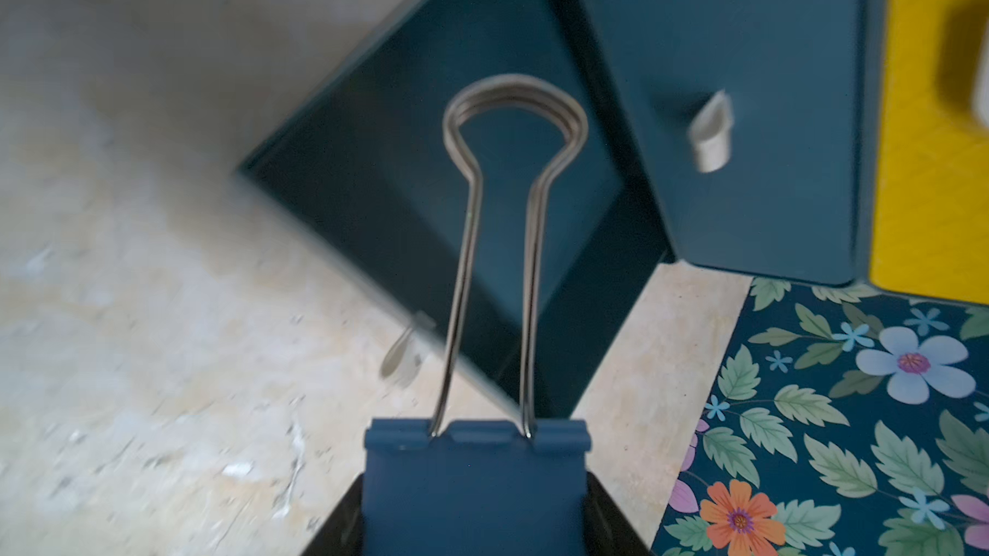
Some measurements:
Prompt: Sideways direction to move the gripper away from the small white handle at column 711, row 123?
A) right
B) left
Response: B) left

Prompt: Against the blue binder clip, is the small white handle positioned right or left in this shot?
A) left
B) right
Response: B) right

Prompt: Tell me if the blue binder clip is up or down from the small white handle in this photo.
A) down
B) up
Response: A) down

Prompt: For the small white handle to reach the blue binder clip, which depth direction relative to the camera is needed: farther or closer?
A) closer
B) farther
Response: A) closer

